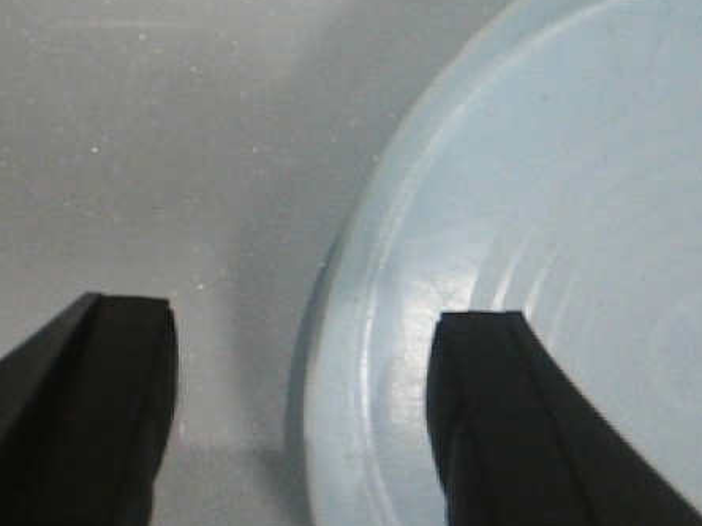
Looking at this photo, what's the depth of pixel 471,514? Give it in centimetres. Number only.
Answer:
8.8
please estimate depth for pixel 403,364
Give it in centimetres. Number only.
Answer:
16.6
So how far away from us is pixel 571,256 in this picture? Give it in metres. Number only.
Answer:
0.168
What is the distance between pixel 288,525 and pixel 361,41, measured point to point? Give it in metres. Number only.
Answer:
0.100
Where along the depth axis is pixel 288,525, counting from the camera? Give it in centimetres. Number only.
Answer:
16.8
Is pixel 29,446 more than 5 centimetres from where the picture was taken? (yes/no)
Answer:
Yes
